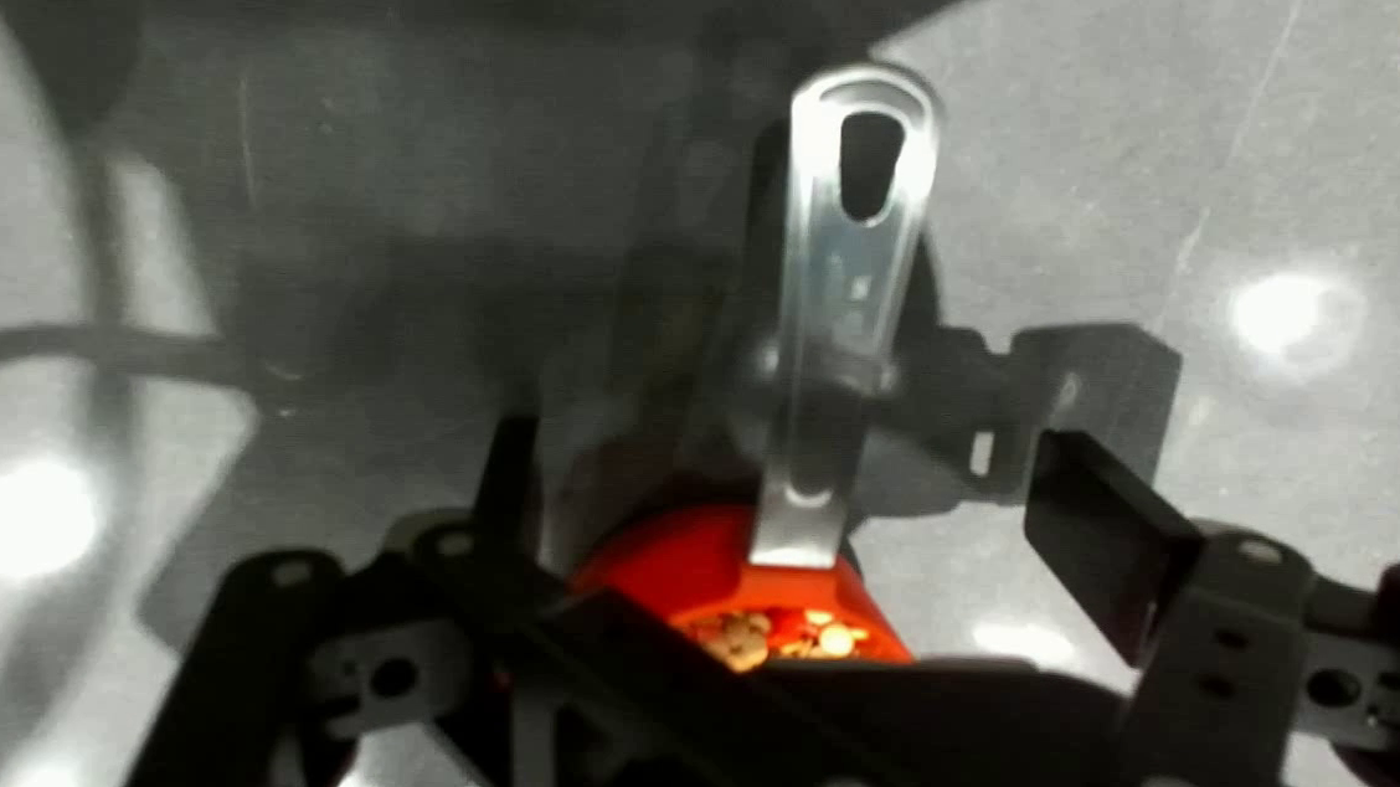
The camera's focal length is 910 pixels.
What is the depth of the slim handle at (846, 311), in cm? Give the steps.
Actual size ≈ 8.0 cm
Opposite edges: (823, 567), (870, 64)
Size in the image = √((870 - 823)² + (567 - 64)²) = 505 px
Depth = focal length · actual size / size in the image = 910 · 8.0 / 505 = 14.4 cm
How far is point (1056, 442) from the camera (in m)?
0.153
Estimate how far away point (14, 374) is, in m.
0.147
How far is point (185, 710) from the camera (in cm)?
8.6
